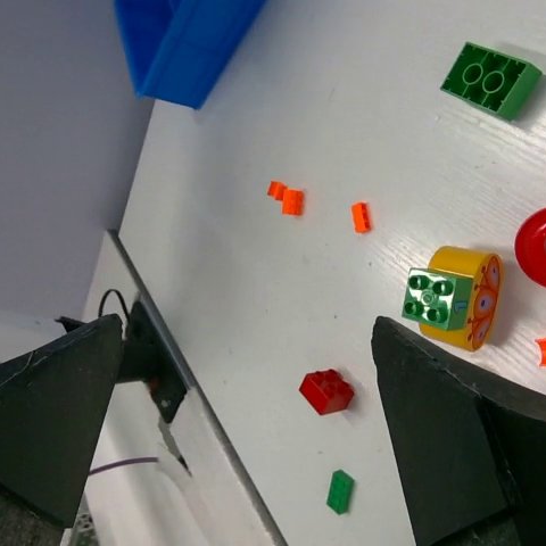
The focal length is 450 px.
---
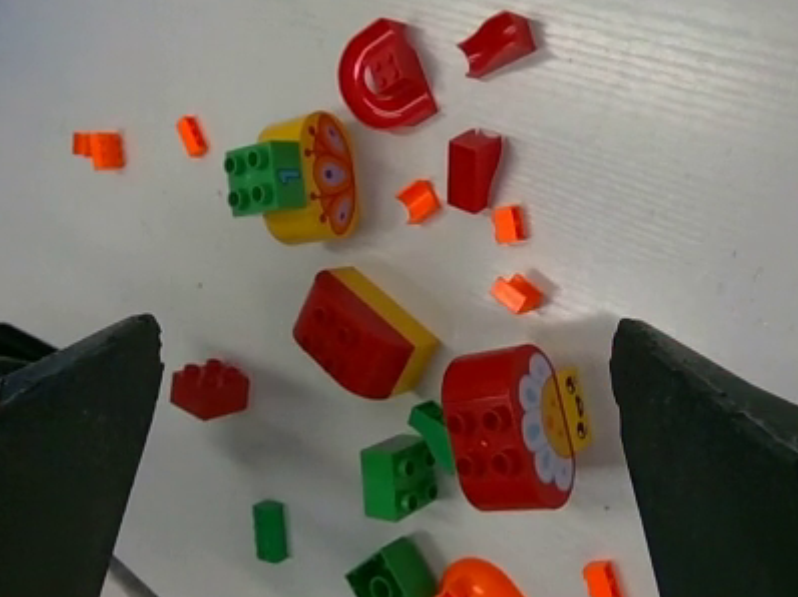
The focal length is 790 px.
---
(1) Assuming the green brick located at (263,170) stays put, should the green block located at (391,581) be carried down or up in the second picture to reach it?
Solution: up
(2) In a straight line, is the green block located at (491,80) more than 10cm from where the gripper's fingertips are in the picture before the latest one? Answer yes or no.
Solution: Yes
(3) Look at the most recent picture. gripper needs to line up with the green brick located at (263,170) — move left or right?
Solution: left
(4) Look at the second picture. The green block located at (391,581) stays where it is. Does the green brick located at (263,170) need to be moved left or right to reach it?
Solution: right
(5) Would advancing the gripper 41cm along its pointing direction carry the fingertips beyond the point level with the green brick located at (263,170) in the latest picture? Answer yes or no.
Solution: Yes
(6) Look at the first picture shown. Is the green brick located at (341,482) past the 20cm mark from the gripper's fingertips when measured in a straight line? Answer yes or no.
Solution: Yes
